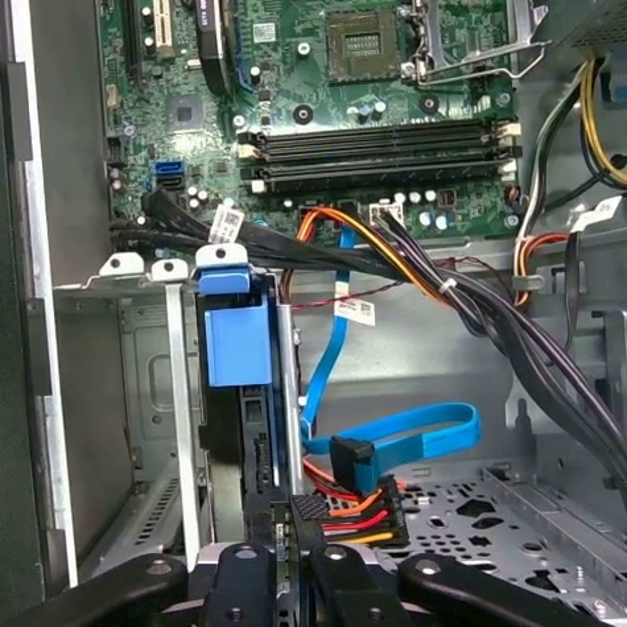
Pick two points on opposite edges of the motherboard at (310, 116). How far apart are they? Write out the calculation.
Actual span ~ 24.5 cm
Opposite edges: (106, 116), (514, 116)
Span in the image = 514 - 106 = 408 px
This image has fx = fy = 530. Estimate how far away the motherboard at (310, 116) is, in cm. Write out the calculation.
Depth = focal length * actual span / span in the image = 530 * 24.5 / 408 = 31.8 cm
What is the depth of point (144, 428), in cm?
33.5
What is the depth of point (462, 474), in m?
0.331
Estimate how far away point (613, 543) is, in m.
0.228
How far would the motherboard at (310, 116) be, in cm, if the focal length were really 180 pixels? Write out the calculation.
Depth = focal length * actual span / span in the image = 180 * 24.5 / 408 = 10.8 cm
